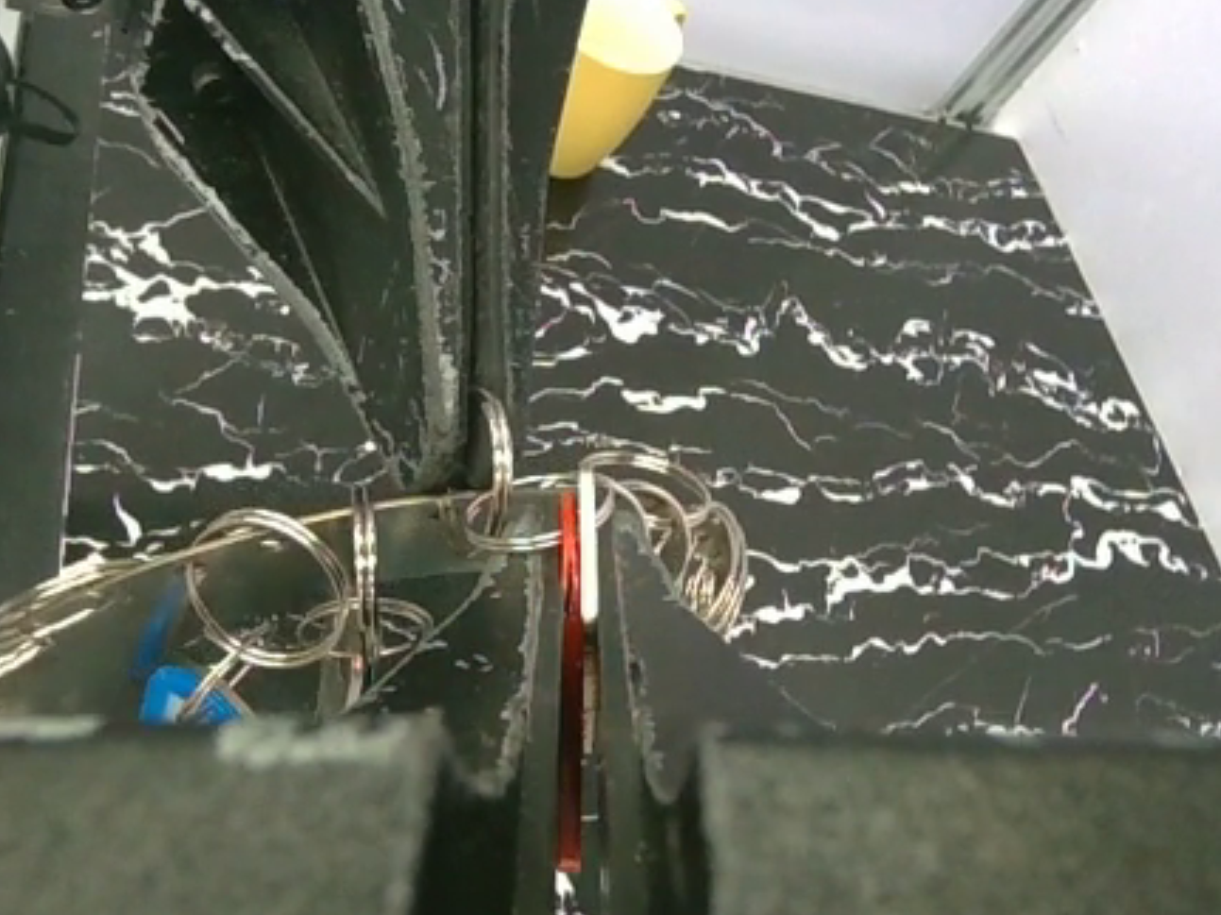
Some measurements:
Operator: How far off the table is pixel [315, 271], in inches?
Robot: 13.1
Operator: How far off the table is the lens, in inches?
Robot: 18.1
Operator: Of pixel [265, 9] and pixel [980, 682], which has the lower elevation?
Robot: pixel [980, 682]
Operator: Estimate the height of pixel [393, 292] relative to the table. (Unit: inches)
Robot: 13.6
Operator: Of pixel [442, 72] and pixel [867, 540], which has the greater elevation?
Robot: pixel [442, 72]
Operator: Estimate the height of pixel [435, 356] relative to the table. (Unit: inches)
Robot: 13.6
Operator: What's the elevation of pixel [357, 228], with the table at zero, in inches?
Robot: 13.6
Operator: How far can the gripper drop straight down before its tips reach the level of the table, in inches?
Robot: 13.2
